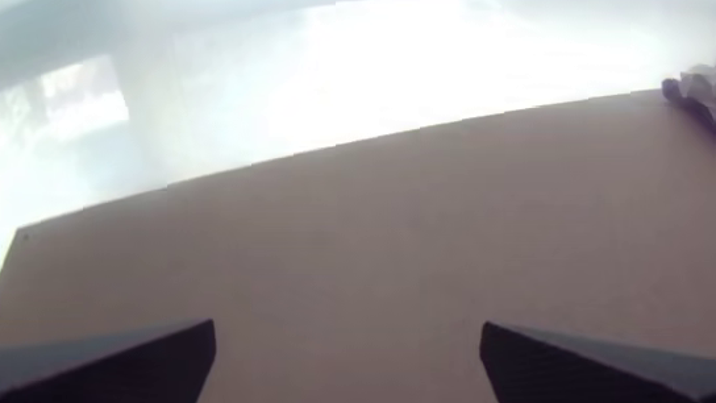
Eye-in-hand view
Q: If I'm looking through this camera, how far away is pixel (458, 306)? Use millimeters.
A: 325
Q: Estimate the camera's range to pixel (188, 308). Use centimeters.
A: 33.8
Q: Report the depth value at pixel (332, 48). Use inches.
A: 24.5
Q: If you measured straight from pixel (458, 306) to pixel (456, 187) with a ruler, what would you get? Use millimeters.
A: 155
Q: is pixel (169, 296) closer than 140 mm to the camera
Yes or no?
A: No.
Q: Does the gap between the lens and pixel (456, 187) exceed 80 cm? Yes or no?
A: No.
